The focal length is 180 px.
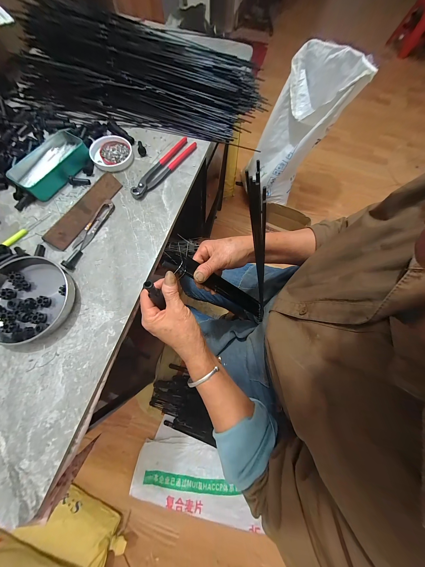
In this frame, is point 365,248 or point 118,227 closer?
point 365,248

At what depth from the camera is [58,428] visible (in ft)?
0.862

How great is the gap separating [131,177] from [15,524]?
22.64 inches

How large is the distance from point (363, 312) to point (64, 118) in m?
0.723

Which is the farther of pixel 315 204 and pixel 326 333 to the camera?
pixel 315 204

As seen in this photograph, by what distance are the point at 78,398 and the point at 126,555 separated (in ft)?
3.797

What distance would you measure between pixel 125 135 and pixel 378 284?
0.562 metres

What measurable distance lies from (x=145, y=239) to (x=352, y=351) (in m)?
0.360

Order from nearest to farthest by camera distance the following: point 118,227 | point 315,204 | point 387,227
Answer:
point 387,227 < point 118,227 < point 315,204

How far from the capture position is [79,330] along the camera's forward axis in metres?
0.303

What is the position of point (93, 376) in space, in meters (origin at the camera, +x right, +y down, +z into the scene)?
(-0.187, 0.146, 0.282)

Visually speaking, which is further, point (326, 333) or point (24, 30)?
point (24, 30)

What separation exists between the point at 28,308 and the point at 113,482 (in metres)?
1.058

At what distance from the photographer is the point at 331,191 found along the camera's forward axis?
155.6 cm

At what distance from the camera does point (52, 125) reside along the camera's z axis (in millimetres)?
424

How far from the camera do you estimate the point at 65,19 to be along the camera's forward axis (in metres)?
0.439

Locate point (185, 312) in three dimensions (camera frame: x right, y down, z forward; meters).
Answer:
(-0.038, 0.041, 0.251)

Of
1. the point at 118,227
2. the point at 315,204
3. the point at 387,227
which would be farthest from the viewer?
the point at 315,204

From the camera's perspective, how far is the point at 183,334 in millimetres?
246

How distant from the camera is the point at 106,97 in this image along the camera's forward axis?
0.447 metres

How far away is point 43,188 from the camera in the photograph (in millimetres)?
362

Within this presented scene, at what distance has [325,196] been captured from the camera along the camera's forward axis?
4.997ft

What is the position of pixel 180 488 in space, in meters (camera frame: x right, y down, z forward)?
(-0.149, 0.952, 0.837)
